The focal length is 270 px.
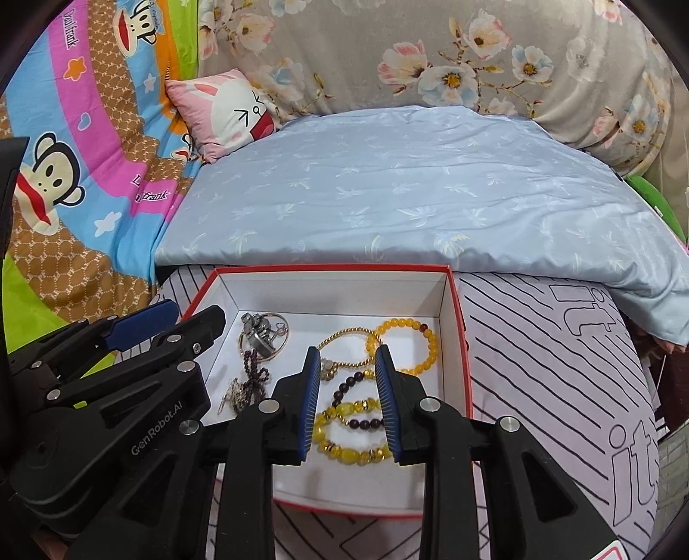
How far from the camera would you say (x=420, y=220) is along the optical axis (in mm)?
312

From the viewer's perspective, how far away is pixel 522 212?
1.021ft

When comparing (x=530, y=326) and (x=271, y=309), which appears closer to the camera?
(x=530, y=326)

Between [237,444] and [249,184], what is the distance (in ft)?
1.68

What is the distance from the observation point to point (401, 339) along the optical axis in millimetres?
239

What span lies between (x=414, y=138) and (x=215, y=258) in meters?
0.56

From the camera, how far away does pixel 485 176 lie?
403mm

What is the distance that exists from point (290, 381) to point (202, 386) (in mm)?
33

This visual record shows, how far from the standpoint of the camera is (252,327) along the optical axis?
0.26 metres

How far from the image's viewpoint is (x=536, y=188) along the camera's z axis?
1.198 ft

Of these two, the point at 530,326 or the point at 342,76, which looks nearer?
the point at 530,326

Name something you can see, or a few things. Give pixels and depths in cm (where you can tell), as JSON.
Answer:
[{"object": "red-rimmed white box", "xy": [332, 270], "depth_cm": 23.2}, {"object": "dark bead string", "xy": [254, 375]}, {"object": "yellow-and-dark bead bracelet", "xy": [349, 429]}, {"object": "striped pale sheet", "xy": [538, 366], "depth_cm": 19.1}, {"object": "gold bead bracelet", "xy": [345, 340]}, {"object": "yellow bead bracelet", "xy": [405, 347]}]

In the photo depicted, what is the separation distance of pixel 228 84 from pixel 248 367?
3.072 feet

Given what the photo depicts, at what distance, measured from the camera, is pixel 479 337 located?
226 mm

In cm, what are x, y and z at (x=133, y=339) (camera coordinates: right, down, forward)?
(-12.3, 2.9, 11.7)

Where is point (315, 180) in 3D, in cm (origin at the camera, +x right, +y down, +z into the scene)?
(-5.3, -19.2, 43.8)

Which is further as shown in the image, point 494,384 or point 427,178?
point 427,178

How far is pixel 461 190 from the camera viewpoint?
36.6 cm
